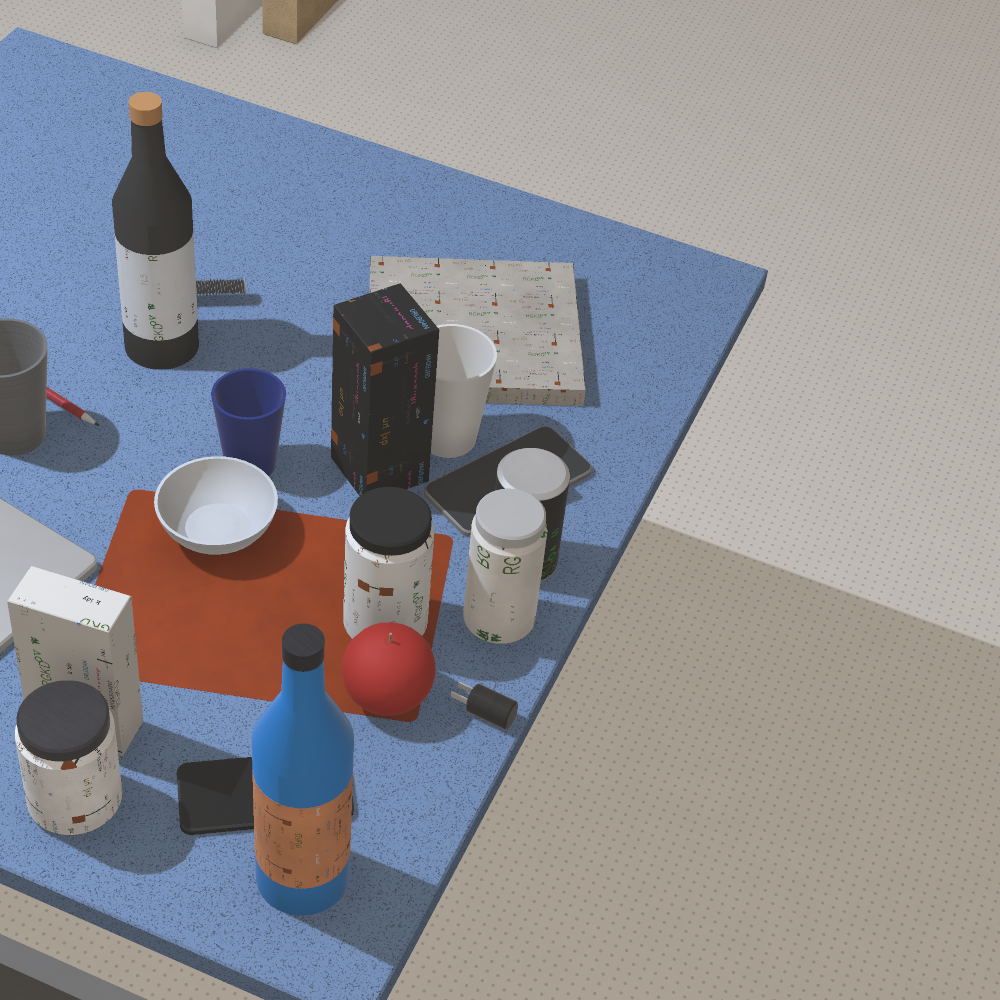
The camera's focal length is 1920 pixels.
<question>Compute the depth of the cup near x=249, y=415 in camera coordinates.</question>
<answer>roughly 1.9 metres</answer>
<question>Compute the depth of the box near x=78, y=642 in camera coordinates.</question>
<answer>roughly 1.5 metres</answer>
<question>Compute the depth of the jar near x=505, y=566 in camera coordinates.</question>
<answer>roughly 1.7 metres</answer>
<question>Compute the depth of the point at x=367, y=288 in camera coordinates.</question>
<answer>roughly 2.1 metres</answer>
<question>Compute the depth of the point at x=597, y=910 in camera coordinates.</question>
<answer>roughly 2.6 metres</answer>
